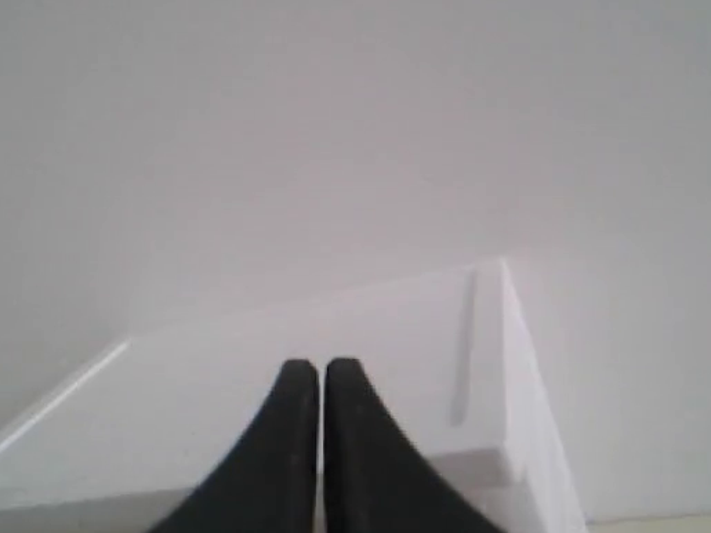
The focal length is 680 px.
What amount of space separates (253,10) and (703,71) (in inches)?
10.41

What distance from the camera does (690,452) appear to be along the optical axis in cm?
48.6

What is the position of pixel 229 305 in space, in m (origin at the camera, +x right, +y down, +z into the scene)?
(-0.092, 0.029, 0.499)

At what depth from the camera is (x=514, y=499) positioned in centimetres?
29.1

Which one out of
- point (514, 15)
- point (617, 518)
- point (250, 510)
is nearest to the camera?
point (250, 510)

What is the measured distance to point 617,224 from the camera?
43.4 cm

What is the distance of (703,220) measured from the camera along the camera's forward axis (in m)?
0.42

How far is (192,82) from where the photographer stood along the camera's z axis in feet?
1.43

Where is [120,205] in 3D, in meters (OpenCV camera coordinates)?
(-0.167, -0.044, 0.477)

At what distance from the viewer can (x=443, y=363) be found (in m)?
0.36

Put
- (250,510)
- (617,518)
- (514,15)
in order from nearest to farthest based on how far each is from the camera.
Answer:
(250,510), (514,15), (617,518)

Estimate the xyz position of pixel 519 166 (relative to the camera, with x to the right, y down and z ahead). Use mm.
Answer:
(103, -63, 428)

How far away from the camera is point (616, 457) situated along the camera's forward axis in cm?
49.6

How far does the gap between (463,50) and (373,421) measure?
35.1 centimetres

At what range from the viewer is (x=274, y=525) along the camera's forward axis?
0.229 ft

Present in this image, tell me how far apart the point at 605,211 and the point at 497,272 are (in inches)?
2.98

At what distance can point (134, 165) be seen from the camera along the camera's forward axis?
463 mm

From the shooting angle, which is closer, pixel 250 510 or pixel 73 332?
pixel 250 510

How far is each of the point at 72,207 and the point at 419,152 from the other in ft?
0.82

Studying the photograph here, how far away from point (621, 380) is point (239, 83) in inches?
12.72

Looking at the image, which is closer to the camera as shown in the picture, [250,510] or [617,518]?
[250,510]

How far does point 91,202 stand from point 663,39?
382 mm

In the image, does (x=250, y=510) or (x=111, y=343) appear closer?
(x=250, y=510)
